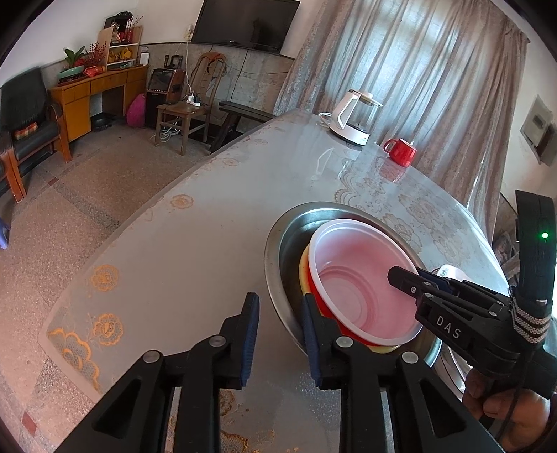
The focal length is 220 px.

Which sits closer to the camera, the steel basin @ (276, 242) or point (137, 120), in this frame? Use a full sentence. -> In the depth comparison of the steel basin @ (276, 242) and point (137, 120), the closer one is the steel basin @ (276, 242).
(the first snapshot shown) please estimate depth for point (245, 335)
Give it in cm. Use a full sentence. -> The distance from the camera to point (245, 335) is 7.8 centimeters.
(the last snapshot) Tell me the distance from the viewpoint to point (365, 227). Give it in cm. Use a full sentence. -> The z-distance from the camera to point (365, 227) is 18.8 centimeters.
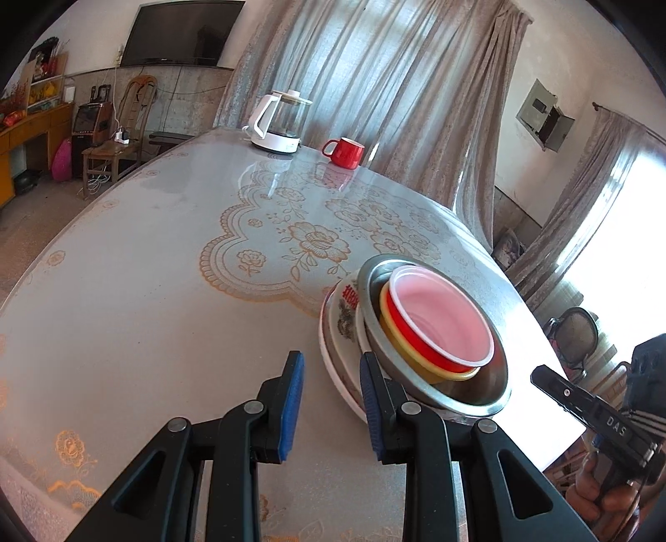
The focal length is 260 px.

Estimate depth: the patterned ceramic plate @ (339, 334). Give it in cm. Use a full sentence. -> The patterned ceramic plate @ (339, 334) appears at a camera distance of 18.8 centimeters.
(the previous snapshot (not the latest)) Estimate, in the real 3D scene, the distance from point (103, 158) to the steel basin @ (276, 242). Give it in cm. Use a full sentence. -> Point (103, 158) and the steel basin @ (276, 242) sit about 214.0 centimeters from each other.
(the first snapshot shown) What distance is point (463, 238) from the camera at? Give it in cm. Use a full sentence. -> The distance from the camera to point (463, 238) is 46.9 centimeters.
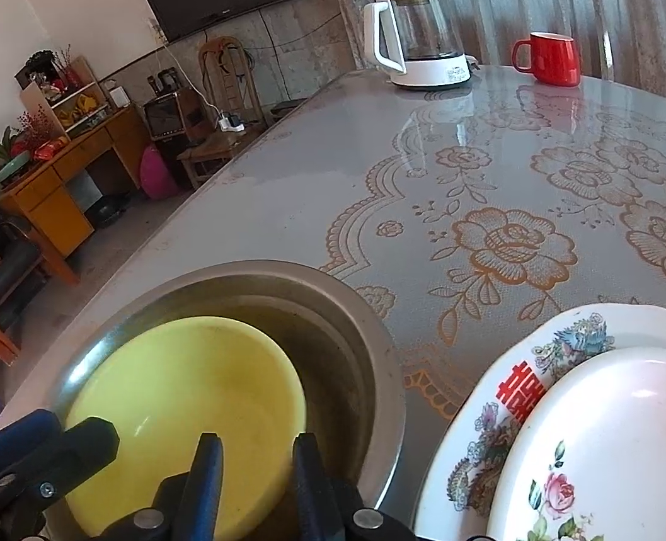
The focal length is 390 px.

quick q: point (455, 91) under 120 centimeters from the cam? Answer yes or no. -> Yes.
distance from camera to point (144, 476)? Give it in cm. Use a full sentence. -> The depth of point (144, 476) is 14.5 centimeters.
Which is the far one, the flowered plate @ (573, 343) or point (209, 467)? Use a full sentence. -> Between point (209, 467) and the flowered plate @ (573, 343), the one that lies farther from the camera is the flowered plate @ (573, 343).
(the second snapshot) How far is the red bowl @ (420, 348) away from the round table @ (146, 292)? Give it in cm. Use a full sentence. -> The distance from the red bowl @ (420, 348) to the round table @ (146, 292) is 22.9 centimeters.
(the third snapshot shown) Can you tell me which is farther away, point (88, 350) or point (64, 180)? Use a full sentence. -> Of the pair point (88, 350) and point (64, 180), the one farther out is point (64, 180).
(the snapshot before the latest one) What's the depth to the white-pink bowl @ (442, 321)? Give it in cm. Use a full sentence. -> The camera sees the white-pink bowl @ (442, 321) at a depth of 24.2 centimeters.
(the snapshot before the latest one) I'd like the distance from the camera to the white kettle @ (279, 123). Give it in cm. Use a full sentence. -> Measured from the camera, the white kettle @ (279, 123) is 54.8 centimeters away.
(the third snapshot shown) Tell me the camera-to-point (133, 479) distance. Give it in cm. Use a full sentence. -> From the lens, point (133, 479) is about 14.3 centimeters away.
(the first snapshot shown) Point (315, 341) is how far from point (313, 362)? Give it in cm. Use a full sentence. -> From point (313, 362) to point (315, 341) it is 0.9 centimeters.
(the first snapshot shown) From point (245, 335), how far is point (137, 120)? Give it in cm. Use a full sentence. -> Taking depth into account, point (245, 335) and point (137, 120) are 266.7 centimeters apart.
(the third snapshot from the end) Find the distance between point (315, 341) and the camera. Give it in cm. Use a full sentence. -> Along the camera's viewing axis, point (315, 341) is 7.6 centimeters out.
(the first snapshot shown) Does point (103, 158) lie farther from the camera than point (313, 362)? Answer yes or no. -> Yes.
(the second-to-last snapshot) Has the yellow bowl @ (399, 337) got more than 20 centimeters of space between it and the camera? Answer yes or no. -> No.
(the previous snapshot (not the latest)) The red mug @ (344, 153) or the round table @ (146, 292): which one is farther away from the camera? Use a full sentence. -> Between the red mug @ (344, 153) and the round table @ (146, 292), the more distant from the lens is the red mug.
